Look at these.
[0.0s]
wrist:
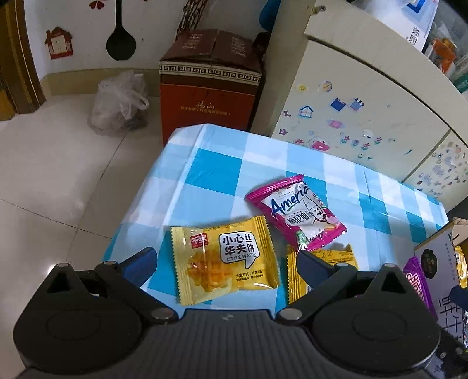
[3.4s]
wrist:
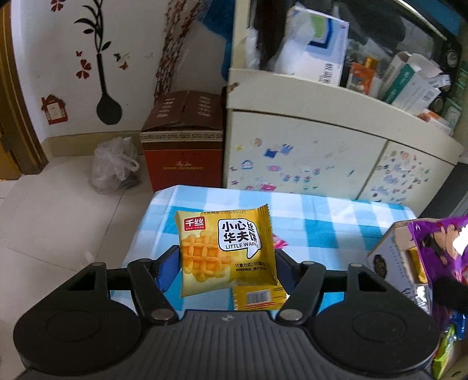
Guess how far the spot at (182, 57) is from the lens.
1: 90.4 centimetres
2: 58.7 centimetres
2
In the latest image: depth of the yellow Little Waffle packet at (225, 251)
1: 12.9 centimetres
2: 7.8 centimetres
1
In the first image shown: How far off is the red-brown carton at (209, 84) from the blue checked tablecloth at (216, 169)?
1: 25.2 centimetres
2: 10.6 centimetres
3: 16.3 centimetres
1
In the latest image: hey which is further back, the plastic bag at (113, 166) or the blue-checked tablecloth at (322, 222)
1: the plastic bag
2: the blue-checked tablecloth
1
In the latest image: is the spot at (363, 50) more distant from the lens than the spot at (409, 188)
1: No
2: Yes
1
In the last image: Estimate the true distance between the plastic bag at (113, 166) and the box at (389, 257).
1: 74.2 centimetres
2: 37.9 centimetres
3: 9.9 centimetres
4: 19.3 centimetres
1
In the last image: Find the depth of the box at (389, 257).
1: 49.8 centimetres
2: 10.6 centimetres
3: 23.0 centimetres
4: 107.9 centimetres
3
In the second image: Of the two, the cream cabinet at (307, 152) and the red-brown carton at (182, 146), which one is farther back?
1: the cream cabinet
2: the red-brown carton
2
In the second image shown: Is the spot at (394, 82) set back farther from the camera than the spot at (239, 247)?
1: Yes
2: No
1
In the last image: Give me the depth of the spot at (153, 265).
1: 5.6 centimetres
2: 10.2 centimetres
2
